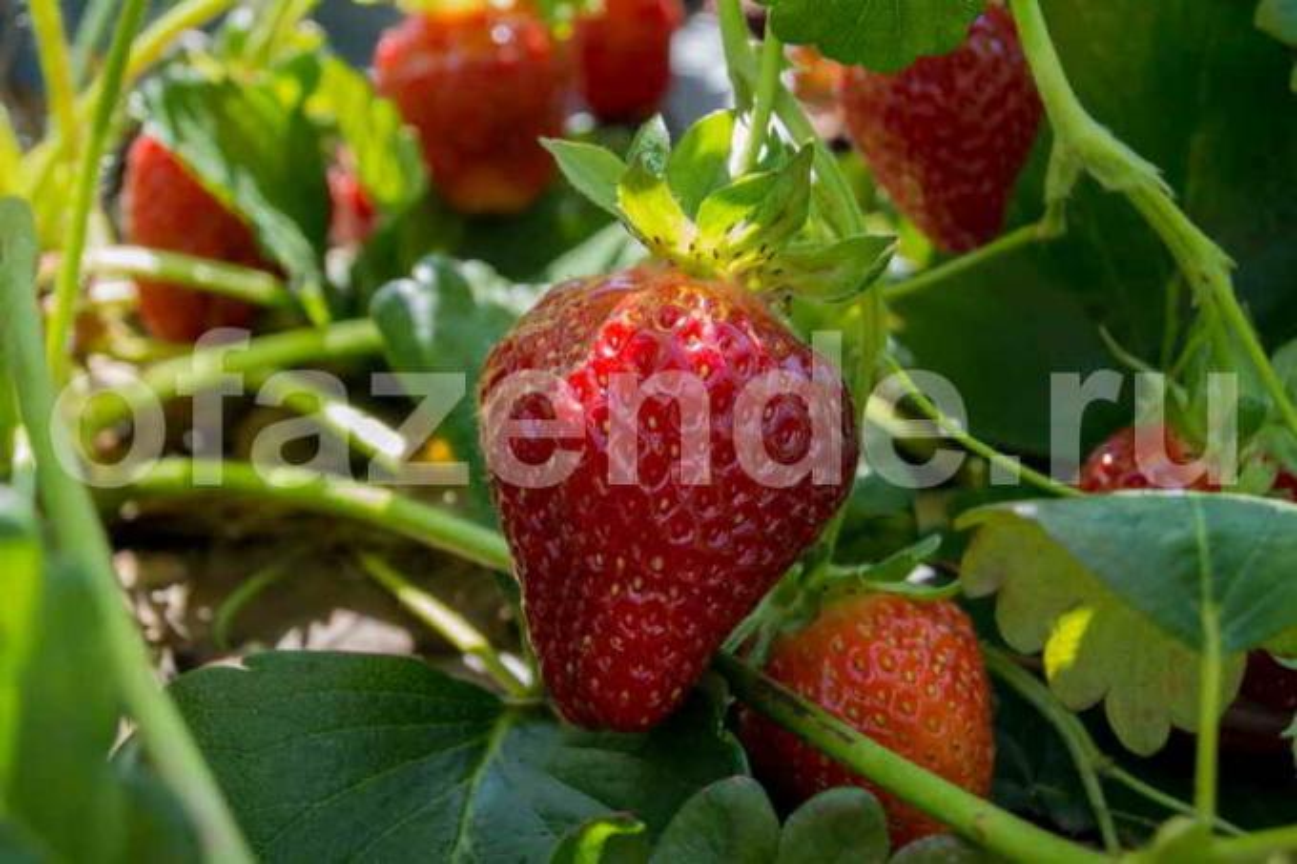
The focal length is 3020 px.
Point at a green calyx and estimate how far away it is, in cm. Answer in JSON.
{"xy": [725, 210], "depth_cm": 28.4}
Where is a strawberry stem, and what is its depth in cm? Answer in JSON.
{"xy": [321, 502], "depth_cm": 36.5}
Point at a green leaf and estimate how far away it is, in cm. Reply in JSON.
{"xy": [1090, 626], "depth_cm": 28.0}
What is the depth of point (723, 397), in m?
0.282
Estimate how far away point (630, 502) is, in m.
0.282
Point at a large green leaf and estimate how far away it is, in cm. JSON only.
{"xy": [254, 159], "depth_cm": 42.3}
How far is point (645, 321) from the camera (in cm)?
28.5
